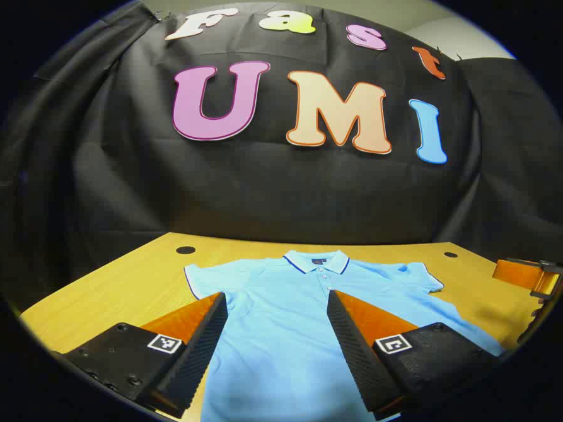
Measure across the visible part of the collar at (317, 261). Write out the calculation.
Real span ≈ 14.3 cm
Endpoints: (288, 261), (348, 262)
Apparent span = √((348 - 288)² + (262 - 261)²) = 60 px
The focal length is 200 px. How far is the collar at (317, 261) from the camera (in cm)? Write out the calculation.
Distance from the camera = focal length · real span / apparent span = 200 · 14.3 / 60 = 47.7 cm
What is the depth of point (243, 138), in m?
0.530
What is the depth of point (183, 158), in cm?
54.1
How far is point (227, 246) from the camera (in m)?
0.554
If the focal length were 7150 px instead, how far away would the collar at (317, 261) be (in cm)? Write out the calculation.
Distance from the camera = focal length · real span / apparent span = 7150 · 14.3 / 60 = 1704.1 cm
